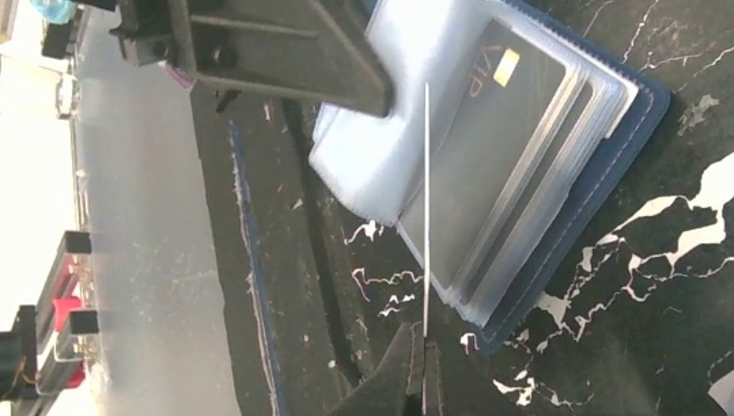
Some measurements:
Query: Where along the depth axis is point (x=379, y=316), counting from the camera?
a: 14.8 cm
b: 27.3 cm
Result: b
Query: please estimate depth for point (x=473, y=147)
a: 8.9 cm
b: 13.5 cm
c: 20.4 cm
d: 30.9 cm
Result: c
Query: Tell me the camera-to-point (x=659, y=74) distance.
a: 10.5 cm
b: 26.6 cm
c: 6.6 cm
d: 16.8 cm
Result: d
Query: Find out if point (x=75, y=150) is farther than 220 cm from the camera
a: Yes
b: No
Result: b
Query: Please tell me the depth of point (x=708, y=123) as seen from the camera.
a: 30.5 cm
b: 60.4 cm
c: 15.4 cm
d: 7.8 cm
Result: c
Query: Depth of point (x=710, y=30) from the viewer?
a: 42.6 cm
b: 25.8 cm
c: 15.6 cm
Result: c
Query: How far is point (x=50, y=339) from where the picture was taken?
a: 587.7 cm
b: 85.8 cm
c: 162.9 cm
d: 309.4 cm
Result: b
